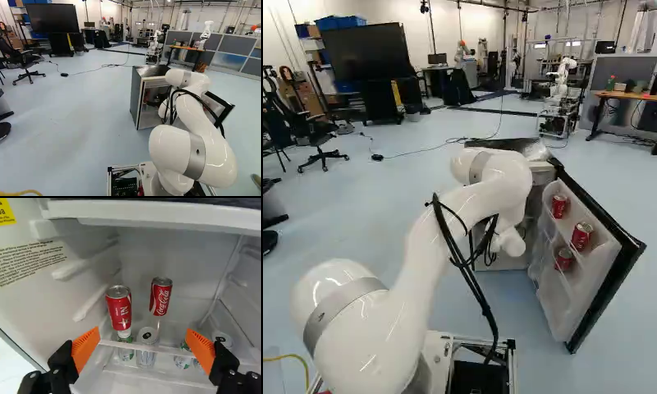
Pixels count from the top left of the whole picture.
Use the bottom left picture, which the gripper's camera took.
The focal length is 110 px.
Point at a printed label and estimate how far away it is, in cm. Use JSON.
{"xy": [30, 262], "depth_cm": 12.0}
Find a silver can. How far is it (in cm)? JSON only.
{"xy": [145, 360], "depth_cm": 32.7}
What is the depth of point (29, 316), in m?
0.126
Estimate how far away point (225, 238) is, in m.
0.322
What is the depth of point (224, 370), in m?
0.106
